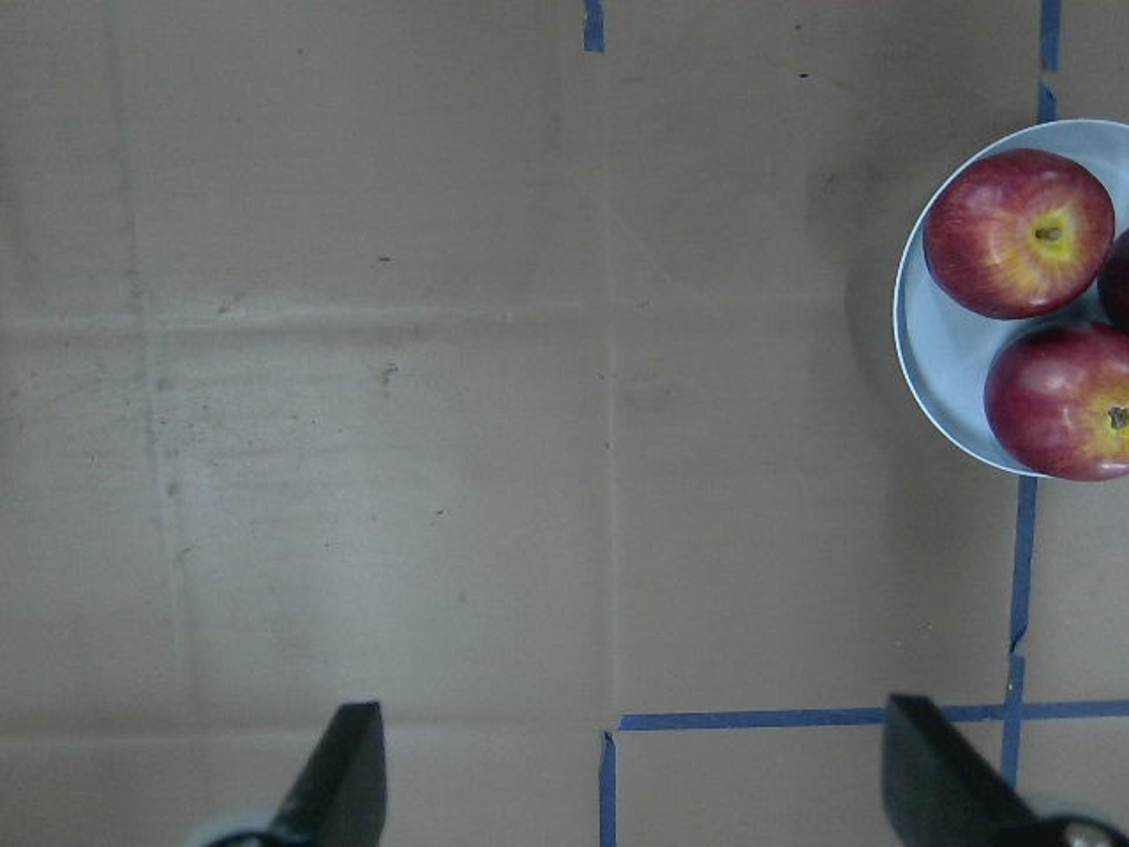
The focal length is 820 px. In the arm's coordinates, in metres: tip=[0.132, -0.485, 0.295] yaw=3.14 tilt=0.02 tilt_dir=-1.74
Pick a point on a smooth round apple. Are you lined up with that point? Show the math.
Smooth round apple: pixel (1020, 224)
Going straight down, the gripper lands at: (592, 485)
Gap right in the picture ≈ 0.192 m
Gap up in the picture ≈ 0.125 m
Picture right, in the arm's axes = (cos(yaw), sin(yaw)) = (cos(3.14), sin(3.14)) = (-1.000, 0.002)
Picture up, in the arm's axes = (-sin(yaw), cos(yaw)) = (-0.002, -1.000)
Move = gap right · picture right + gap up · picture up = 0.192 · (-1.000, 0.002) + 0.125 · (-0.002, -1.000) = (-0.192, -0.125) m
New position = tip + move = (0.132, -0.485) + (-0.192, -0.125) = (-0.060, -0.610) m
Length of the move = √((-0.192)² + (-0.125)²) = 0.229 m
Lined up (within 0.02 m)? 0.229 ≥ 0.02, so no
